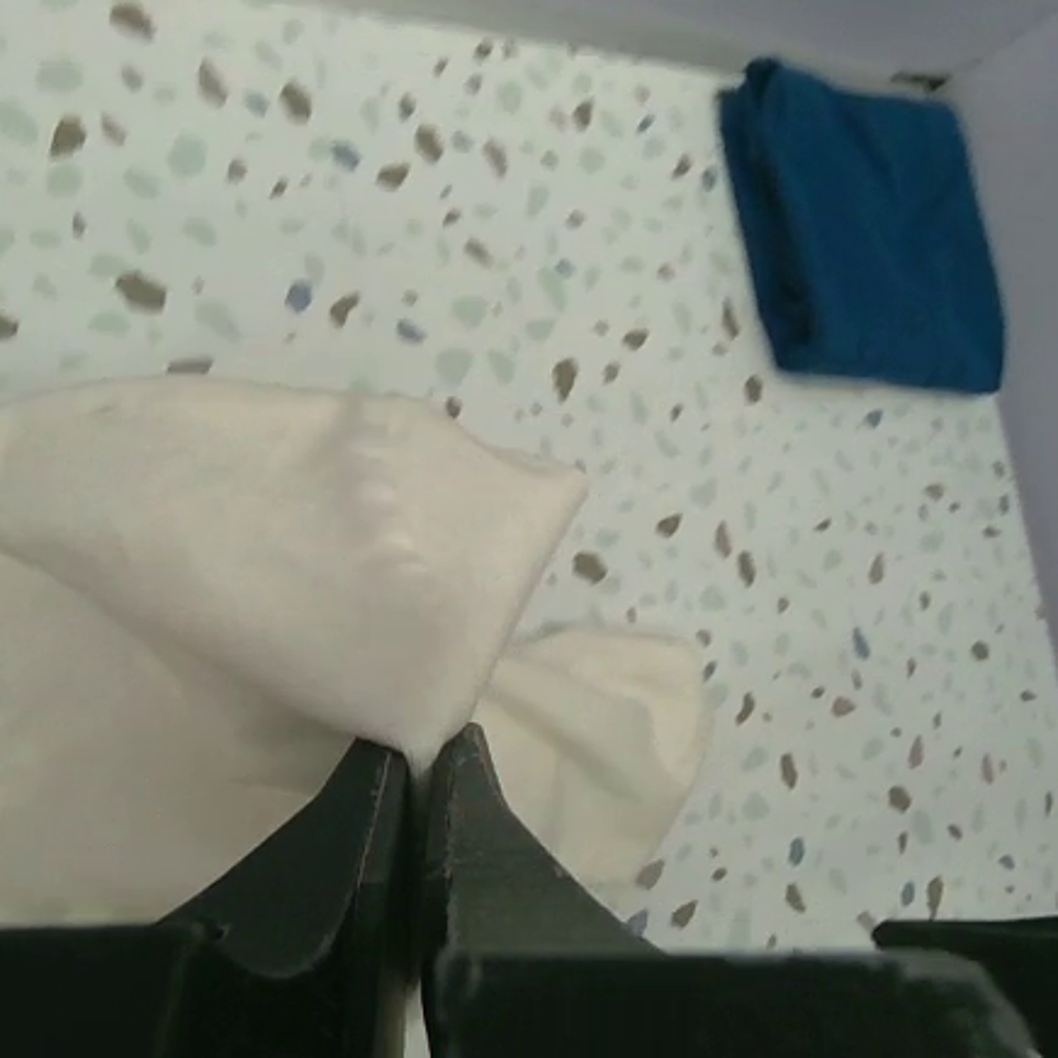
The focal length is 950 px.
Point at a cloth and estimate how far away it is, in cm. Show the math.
Location: (854, 193)
Opposite edges: (833, 89), (895, 382)
Size in pixels = √((895 − 833)² + (382 − 89)²) = 299 px
Actual size ≈ 19.7 cm
Distance = focal length × actual size ÷ size in pixels = 950 × 19.7 ÷ 299 = 62.6 cm
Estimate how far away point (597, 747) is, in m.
0.48
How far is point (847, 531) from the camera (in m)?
0.60
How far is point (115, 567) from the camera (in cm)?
16.9
